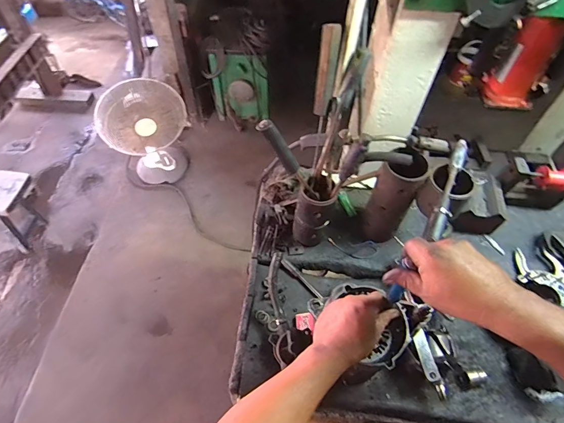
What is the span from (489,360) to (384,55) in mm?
709

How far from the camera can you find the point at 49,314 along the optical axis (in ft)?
6.269

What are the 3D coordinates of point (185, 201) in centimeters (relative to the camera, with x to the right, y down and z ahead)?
(-55.9, -5.9, 205.8)

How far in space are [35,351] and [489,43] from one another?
7.552ft

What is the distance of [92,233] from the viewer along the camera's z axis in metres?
2.156

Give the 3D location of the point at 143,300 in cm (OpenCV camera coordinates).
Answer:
(-64.3, 41.2, 164.3)

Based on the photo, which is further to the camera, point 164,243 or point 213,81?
point 213,81

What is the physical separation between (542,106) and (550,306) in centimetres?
116.7

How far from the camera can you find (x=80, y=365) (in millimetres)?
1492

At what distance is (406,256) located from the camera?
18.65 inches

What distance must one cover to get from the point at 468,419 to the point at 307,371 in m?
0.393

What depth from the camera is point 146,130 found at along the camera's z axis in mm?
1775

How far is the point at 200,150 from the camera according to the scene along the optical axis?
2317 mm

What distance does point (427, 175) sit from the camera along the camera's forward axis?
0.712 metres

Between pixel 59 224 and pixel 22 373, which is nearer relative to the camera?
pixel 22 373

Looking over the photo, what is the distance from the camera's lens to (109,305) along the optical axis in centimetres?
162.9

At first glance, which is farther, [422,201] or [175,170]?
[175,170]

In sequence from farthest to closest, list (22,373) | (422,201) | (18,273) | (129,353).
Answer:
(18,273)
(22,373)
(129,353)
(422,201)

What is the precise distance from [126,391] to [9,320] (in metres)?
0.914

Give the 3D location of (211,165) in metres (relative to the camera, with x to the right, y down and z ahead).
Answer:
(-0.451, -0.295, 2.284)

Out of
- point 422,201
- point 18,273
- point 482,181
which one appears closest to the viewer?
point 422,201

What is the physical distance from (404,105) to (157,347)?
1361 millimetres

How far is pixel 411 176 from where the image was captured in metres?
0.710
